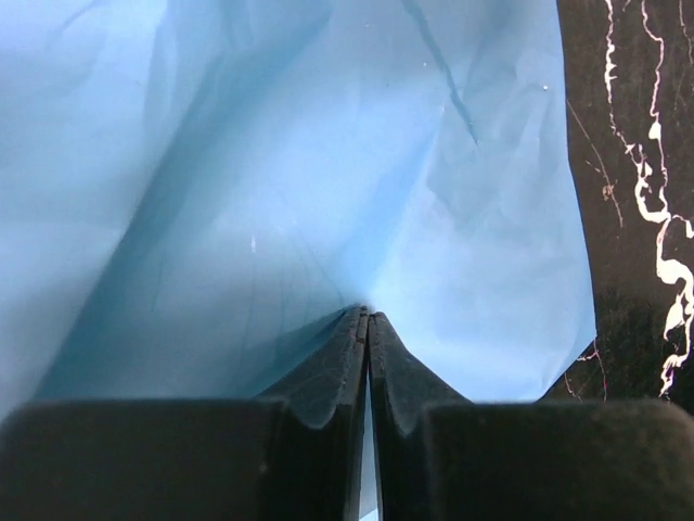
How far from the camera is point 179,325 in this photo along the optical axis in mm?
122

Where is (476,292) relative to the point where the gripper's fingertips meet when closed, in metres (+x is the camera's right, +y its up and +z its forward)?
(0.040, 0.008, 0.014)

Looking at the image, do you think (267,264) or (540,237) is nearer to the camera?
(267,264)

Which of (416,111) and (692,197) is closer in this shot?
(416,111)

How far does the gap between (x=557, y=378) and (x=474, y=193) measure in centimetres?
9.8

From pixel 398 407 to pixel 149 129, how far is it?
3.22 inches

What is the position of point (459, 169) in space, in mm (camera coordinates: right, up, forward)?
(36, 28, 146)

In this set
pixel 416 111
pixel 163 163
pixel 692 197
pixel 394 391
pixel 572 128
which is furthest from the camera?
pixel 692 197

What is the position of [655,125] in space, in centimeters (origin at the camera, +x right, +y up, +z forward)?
(12.3, 5.4, 17.9)

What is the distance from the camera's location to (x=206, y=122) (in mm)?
113

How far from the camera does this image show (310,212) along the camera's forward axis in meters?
0.130

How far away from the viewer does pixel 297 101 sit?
120mm

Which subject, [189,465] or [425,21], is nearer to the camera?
[189,465]

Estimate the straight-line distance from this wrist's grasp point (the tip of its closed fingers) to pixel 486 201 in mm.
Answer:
56

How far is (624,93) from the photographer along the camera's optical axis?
168 mm

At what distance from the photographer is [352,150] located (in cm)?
13.0

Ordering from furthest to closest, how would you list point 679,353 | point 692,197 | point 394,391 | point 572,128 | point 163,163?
point 679,353
point 692,197
point 572,128
point 163,163
point 394,391

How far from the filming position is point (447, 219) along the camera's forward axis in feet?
0.489

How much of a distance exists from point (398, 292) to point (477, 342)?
0.043m

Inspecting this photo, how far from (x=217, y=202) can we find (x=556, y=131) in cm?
11.6

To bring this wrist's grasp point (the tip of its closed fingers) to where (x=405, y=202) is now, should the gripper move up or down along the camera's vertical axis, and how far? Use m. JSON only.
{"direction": "up", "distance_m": 0.037}

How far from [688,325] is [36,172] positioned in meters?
0.275

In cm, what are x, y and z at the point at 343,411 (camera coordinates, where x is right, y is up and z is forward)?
(0.0, -2.4, 7.3)

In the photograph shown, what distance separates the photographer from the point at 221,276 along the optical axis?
0.123 m

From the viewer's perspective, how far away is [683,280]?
21.5cm

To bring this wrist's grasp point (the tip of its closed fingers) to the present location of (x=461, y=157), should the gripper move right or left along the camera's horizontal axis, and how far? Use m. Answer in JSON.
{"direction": "right", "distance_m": 0.030}
